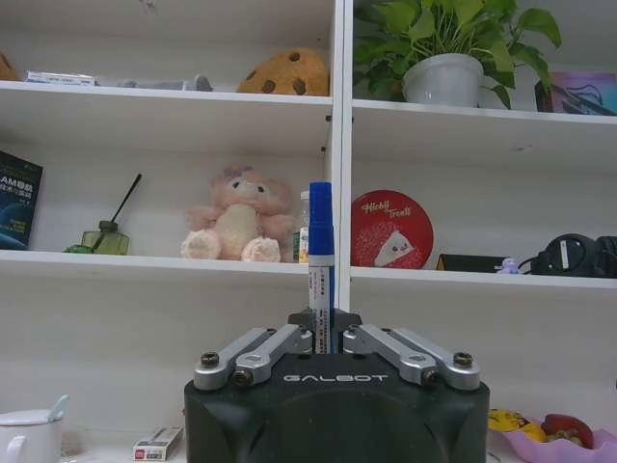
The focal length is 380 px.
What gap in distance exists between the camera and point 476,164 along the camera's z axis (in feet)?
2.948

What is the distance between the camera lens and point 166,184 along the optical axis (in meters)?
0.887

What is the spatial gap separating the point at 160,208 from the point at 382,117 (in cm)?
53.4

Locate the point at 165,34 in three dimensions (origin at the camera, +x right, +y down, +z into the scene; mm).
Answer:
(-359, -518, 964)

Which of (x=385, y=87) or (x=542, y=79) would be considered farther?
(x=385, y=87)

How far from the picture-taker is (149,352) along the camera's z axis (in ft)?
2.609

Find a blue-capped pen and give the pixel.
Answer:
(320, 253)

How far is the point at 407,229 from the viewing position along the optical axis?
31.54 inches

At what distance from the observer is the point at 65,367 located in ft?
2.565

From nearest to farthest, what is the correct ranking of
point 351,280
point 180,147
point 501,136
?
point 351,280
point 501,136
point 180,147

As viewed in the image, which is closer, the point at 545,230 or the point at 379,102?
the point at 379,102

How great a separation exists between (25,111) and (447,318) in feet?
3.245

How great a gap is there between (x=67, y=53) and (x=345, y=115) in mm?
778

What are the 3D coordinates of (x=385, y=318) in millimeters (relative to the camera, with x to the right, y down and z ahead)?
(176, 184, 823)

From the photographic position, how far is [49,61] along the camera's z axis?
95.5cm

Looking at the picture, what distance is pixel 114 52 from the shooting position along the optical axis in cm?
96.7

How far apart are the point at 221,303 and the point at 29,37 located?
33.89 inches

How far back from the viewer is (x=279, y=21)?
91.0 cm
